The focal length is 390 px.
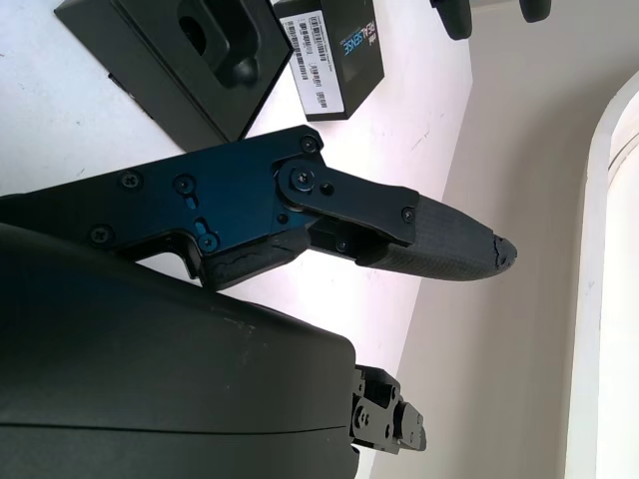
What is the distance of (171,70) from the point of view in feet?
0.541

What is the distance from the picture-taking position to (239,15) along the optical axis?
202 millimetres

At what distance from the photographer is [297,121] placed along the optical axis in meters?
0.313

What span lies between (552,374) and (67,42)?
843mm

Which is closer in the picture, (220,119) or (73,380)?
(73,380)

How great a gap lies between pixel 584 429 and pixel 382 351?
26.7cm

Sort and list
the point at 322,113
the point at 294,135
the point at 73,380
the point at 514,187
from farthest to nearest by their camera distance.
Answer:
1. the point at 514,187
2. the point at 322,113
3. the point at 294,135
4. the point at 73,380

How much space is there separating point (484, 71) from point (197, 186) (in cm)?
107.9

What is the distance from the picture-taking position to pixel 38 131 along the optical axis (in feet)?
0.522

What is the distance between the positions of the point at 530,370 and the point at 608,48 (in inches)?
29.96

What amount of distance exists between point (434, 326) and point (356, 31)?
0.601m

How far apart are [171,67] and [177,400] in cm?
14.9

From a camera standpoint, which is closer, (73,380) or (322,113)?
(73,380)

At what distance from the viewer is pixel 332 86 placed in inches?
11.53

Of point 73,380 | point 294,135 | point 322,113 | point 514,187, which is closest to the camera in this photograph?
point 73,380

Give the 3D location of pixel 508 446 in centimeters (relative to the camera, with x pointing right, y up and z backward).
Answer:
(32.9, -37.5, -70.7)

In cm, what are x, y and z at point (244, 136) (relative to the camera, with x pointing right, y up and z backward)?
(-4.4, 5.5, -20.7)

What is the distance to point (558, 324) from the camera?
2.478ft

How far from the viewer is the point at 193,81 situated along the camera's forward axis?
0.572 feet

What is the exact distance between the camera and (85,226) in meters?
0.070

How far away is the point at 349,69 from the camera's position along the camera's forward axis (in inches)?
11.76

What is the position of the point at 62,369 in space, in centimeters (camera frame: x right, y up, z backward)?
(-3.4, -1.6, -4.9)

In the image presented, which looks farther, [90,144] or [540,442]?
[540,442]
